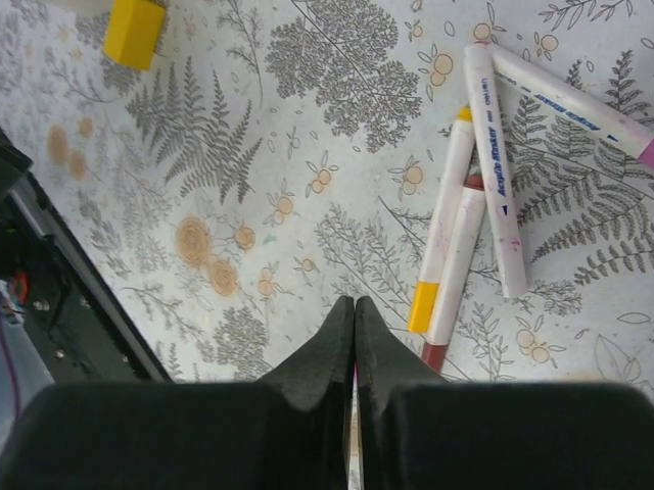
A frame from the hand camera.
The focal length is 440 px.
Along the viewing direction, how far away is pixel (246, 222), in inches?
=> 12.7 in
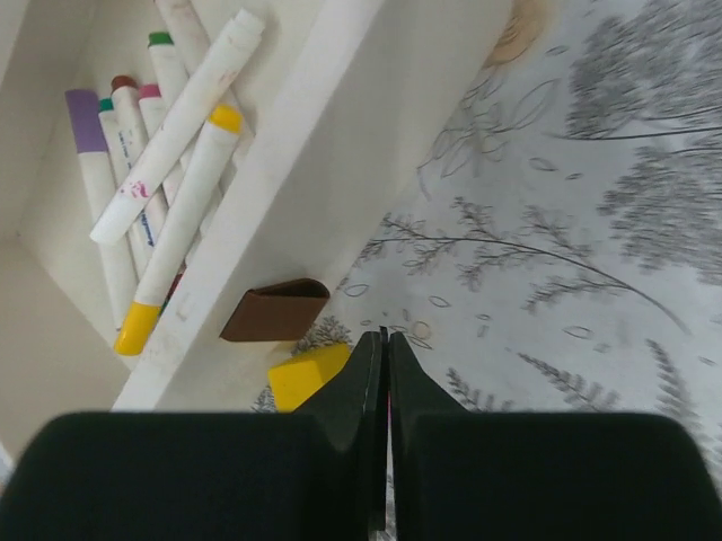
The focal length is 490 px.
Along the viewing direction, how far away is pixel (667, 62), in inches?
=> 5.6 in
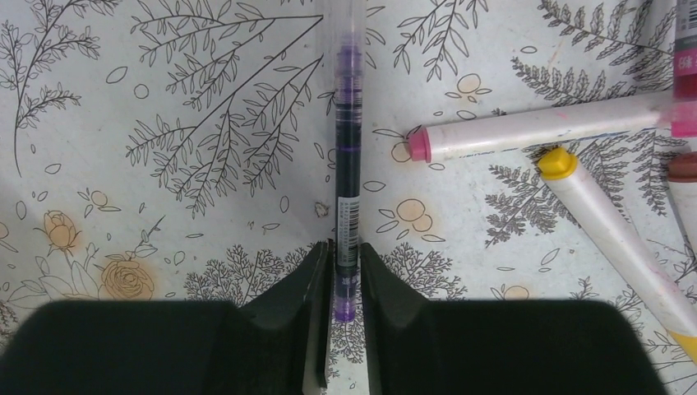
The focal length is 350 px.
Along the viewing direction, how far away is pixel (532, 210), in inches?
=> 5.5 in
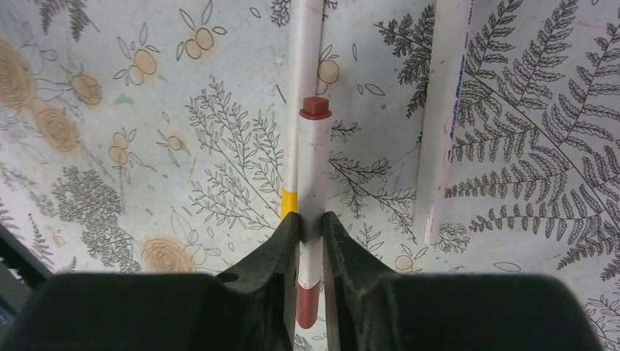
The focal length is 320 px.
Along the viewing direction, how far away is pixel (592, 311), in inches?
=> 6.1 in
